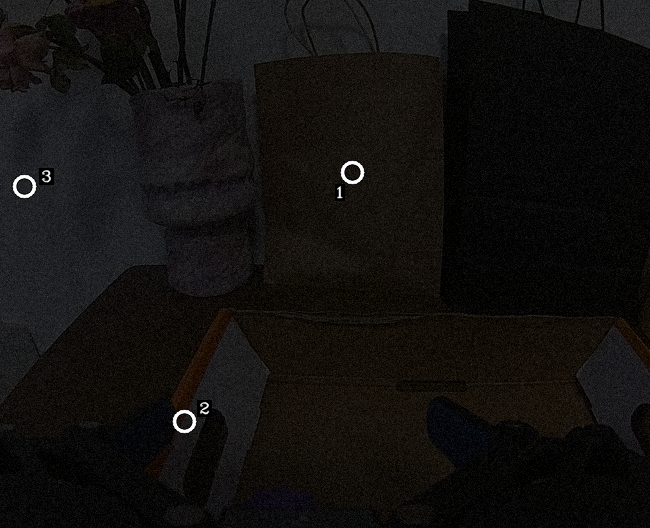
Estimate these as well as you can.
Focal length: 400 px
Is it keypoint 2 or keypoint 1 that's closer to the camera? keypoint 2
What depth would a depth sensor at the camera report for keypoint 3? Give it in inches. 20.4
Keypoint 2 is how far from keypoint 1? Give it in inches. 11.9
